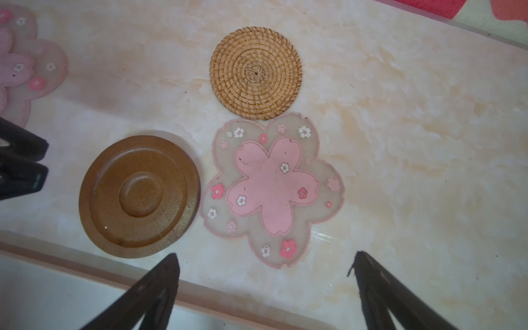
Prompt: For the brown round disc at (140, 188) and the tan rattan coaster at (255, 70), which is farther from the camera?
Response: the tan rattan coaster

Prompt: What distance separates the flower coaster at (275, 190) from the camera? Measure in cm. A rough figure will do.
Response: approximately 20 centimetres

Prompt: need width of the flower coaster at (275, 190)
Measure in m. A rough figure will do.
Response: approximately 0.15 metres

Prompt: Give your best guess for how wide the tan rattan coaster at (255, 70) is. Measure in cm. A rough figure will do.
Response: approximately 11 centimetres

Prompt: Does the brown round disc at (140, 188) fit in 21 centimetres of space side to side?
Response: yes

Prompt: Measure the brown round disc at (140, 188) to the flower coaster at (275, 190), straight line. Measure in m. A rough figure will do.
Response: approximately 0.14 metres

